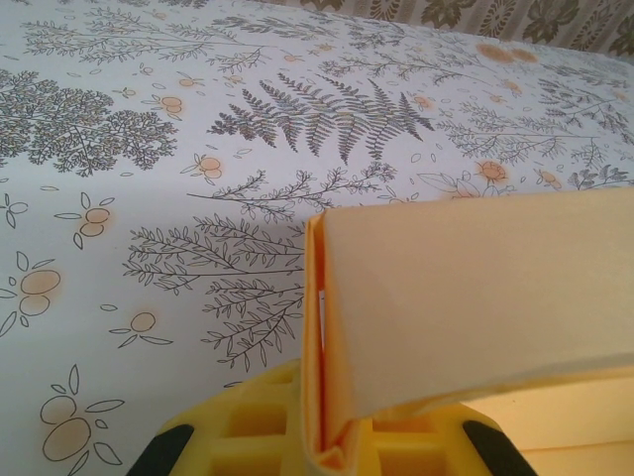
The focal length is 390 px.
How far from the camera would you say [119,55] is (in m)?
0.254

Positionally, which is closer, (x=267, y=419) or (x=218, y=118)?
(x=267, y=419)

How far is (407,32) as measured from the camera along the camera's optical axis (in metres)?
0.384

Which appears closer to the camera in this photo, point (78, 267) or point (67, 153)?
point (78, 267)

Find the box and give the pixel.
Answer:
[475,288]

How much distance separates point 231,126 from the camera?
0.231m

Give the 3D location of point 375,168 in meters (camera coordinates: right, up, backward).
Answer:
(0.034, 0.043, -0.234)

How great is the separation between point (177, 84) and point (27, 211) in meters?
0.124

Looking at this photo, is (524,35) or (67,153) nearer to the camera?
(67,153)

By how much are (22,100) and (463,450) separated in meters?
0.260

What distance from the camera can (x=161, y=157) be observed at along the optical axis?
20.3cm

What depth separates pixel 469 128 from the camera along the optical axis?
28.9cm

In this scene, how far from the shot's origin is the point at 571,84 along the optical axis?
15.29 inches

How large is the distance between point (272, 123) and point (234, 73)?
0.060m

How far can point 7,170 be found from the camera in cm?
17.7

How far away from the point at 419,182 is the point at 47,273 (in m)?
0.194

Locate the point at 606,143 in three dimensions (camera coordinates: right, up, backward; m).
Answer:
(0.242, 0.080, -0.322)

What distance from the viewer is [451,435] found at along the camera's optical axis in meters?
0.059
